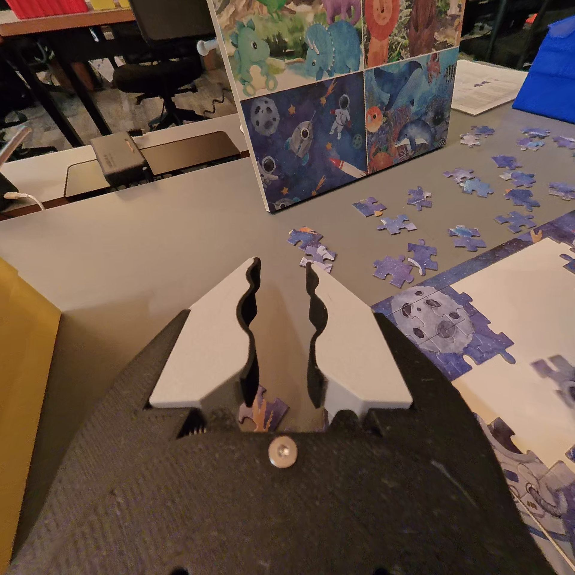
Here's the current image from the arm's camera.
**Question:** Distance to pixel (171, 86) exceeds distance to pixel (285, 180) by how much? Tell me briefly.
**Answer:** Approximately 1.345 meters.

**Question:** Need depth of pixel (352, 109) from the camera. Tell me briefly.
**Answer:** Close to 0.279 meters.

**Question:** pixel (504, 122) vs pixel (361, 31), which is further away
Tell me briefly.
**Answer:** Pixel (504, 122), by depth.

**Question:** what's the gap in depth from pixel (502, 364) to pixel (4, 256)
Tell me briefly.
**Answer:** 0.090 meters.

